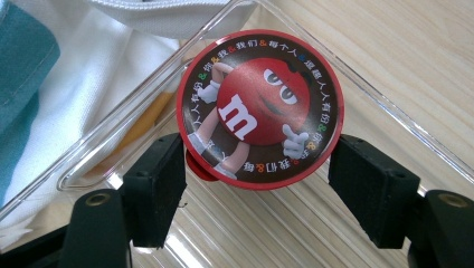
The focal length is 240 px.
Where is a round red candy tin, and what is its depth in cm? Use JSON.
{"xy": [261, 108], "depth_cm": 7.7}
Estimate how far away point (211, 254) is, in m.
0.156
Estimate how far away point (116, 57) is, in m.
0.130
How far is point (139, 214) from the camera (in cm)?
6.8
